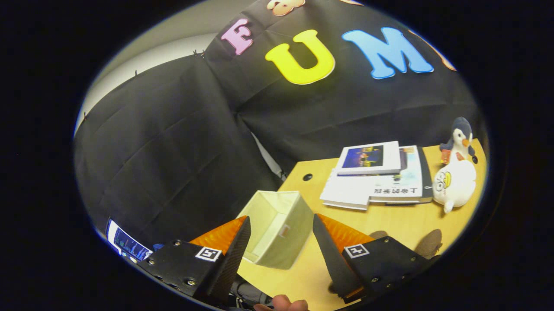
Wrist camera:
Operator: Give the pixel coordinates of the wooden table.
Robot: (389, 220)
